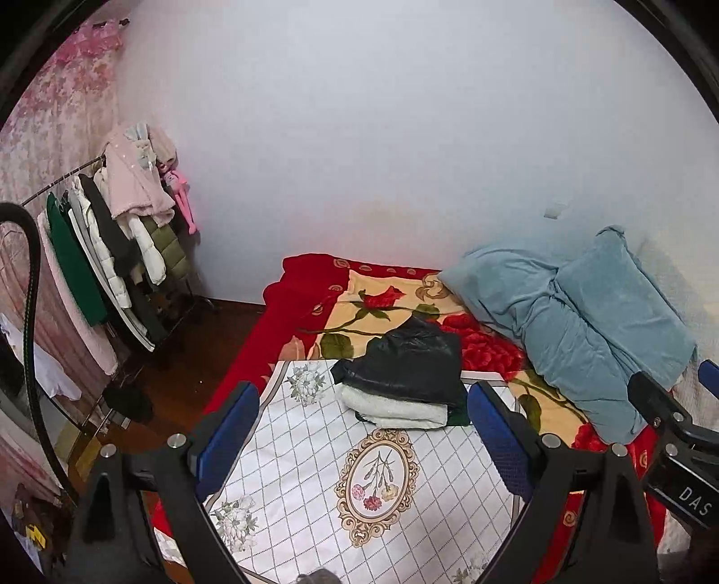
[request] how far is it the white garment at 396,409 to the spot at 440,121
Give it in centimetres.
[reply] 110.6
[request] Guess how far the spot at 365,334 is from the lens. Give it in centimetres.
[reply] 108.5
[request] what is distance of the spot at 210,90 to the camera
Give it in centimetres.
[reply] 96.9
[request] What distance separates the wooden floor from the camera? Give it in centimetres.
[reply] 171.2
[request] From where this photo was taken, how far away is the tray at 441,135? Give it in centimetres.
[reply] not in view
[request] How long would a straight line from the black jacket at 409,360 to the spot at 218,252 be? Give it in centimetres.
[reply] 158.5
